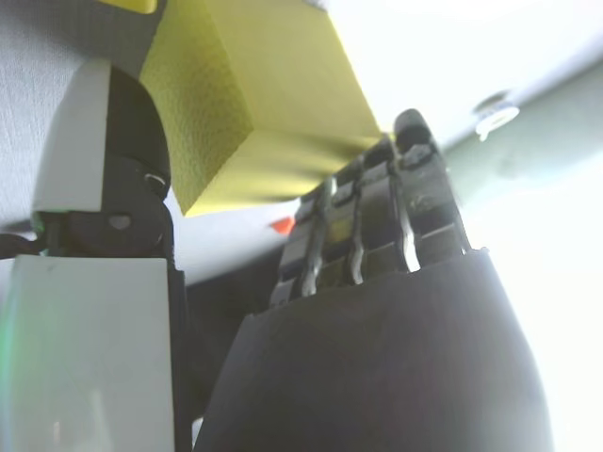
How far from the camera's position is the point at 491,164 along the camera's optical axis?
0.448 meters

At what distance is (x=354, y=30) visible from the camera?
147mm

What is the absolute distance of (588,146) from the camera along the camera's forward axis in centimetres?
38.1

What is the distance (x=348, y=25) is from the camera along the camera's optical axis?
14.2cm

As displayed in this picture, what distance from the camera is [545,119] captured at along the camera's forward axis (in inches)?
15.45

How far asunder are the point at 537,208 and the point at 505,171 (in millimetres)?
70

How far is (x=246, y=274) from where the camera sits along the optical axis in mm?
860

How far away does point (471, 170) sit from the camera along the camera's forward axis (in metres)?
0.469

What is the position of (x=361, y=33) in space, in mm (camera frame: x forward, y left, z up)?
(152, -19, 102)

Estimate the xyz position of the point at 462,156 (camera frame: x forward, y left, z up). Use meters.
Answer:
(0.470, -0.211, 0.127)

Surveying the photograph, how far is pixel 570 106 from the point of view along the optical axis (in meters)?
0.375

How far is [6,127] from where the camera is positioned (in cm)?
11.3

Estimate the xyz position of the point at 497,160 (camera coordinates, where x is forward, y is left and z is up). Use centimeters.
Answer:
(44.1, -24.9, 11.4)

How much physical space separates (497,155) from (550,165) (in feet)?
0.218
